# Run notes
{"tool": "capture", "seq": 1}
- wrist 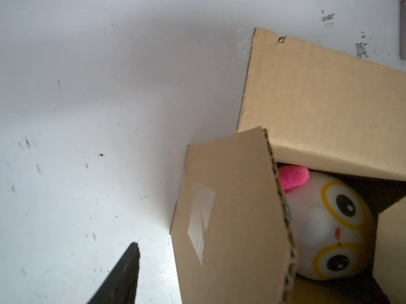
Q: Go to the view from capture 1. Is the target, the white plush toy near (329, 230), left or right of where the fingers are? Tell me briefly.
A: My answer: right.
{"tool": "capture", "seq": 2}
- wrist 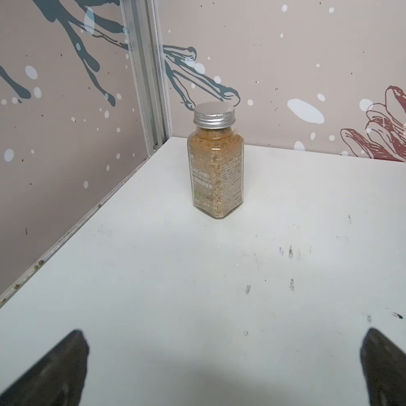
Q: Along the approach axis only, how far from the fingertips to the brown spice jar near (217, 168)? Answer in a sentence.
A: I'd say 20.4 centimeters.
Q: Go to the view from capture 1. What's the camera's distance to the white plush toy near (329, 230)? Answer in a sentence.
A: That's 18.4 centimeters.
